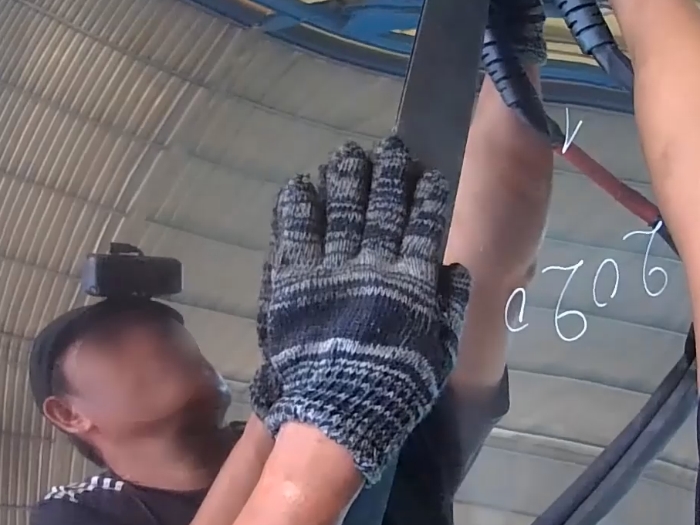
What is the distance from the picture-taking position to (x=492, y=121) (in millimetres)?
523

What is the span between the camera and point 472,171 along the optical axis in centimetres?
54.2

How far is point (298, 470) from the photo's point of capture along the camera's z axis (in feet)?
0.763

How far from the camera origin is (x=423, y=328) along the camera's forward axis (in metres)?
0.261

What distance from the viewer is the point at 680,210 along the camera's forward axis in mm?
211

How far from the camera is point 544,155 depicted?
1.583 ft

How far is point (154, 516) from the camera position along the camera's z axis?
0.561m

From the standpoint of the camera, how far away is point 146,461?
2.533ft

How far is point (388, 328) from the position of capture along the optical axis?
0.254 m
